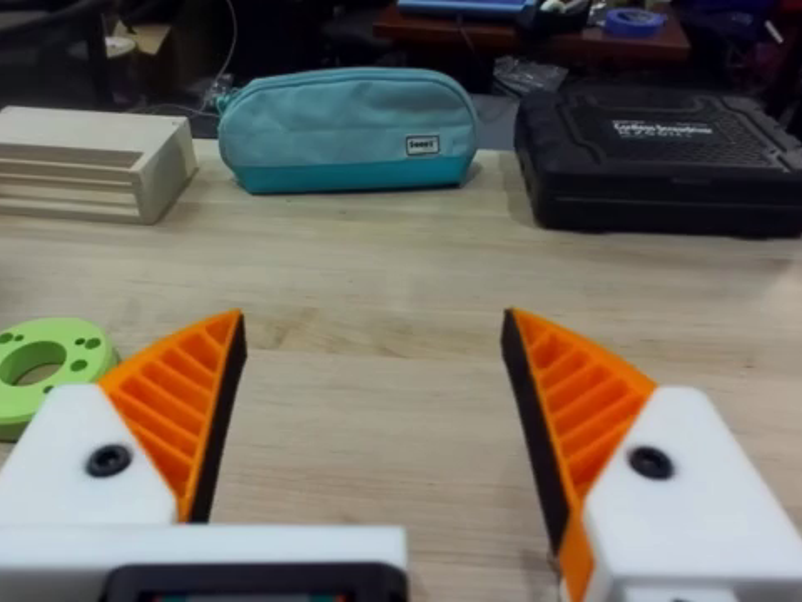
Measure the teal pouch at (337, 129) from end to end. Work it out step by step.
Actual size: about 23.8 cm
Opposite edges: (217, 135), (478, 124)
Size in the image = sqrt((478 - 217)^2 + (135 - 124)^2) = 261 px
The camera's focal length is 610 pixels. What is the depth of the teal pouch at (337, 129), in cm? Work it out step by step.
Depth = focal length * actual size / size in the image = 610 * 23.8 / 261 = 55.6 cm
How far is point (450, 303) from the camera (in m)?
0.445
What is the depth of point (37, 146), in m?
0.528
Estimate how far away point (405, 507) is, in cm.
31.6
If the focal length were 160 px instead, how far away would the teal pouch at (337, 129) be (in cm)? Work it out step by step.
Depth = focal length * actual size / size in the image = 160 * 23.8 / 261 = 14.6 cm
